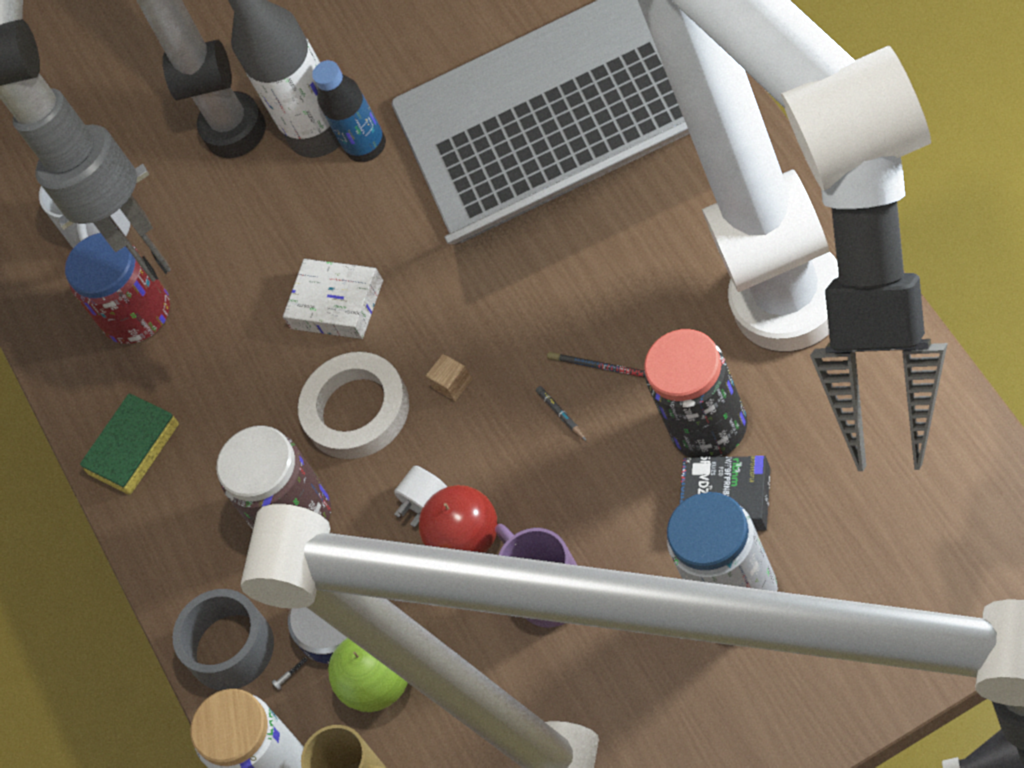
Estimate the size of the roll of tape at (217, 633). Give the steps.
Actual size ~ 10.3 cm
Edge pixels: (191, 601), (254, 678)
Apparent size = sqrt((254 - 191)**2 + (678 - 601)**2) = 99 px
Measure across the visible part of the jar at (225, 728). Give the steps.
Actual size ~ 9.2 cm
Edge pixels: (191, 728), (286, 728)
Apparent size = 286 - 191 = 95 px
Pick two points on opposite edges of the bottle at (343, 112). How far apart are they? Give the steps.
Actual size ~ 4.6 cm
Edge pixels: (328, 121), (365, 100)
Apparent size = sqrt((365 - 328)**2 + (121 - 100)**2) = 43 px
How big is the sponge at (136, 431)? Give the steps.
Actual size ~ 10.0 cm
Edge pixels: (103, 481), (155, 405)
Apparent size = sqrt((155 - 103)**2 + (481 - 405)**2) = 92 px
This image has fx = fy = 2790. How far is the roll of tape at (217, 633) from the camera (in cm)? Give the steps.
Distance = focal length * actual size / apparent size = 2790 * 10.3 / 99 = 290.3 cm
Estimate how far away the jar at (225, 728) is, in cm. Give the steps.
Distance = focal length * actual size / apparent size = 2790 * 9.2 / 95 = 270.2 cm
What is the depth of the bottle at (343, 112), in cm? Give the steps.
Distance = focal length * actual size / apparent size = 2790 * 4.6 / 43 = 298.5 cm
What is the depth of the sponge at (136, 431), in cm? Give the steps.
Distance = focal length * actual size / apparent size = 2790 * 10.0 / 92 = 303.3 cm
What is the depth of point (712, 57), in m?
2.556
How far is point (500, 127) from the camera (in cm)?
308.6
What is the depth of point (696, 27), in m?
2.526
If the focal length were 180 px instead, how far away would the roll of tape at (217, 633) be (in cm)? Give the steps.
Distance = focal length * actual size / apparent size = 180 * 10.3 / 99 = 18.7 cm
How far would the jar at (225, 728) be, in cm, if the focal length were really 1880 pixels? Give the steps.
Distance = focal length * actual size / apparent size = 1880 * 9.2 / 95 = 182.1 cm
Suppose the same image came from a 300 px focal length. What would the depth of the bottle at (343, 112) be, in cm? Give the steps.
Distance = focal length * actual size / apparent size = 300 * 4.6 / 43 = 32.1 cm
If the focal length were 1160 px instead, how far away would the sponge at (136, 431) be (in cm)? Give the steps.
Distance = focal length * actual size / apparent size = 1160 * 10.0 / 92 = 126.1 cm
